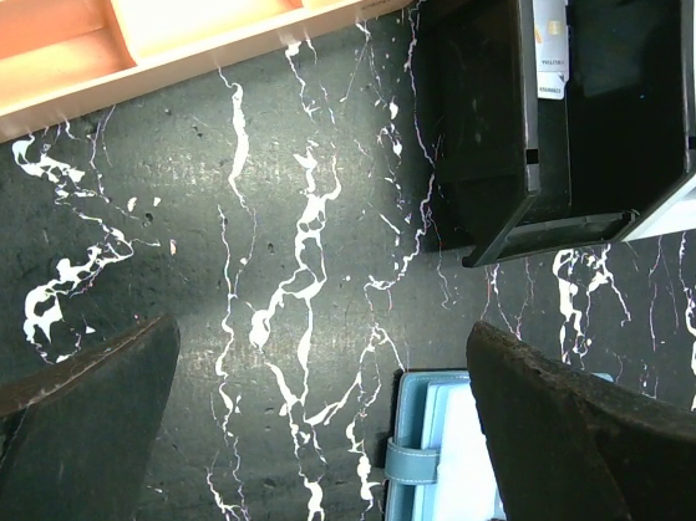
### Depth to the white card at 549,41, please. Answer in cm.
~31.7 centimetres

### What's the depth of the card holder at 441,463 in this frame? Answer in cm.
~28.9 centimetres

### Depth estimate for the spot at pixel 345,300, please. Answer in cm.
~28.3 centimetres

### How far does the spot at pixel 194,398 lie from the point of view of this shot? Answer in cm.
~25.3 centimetres

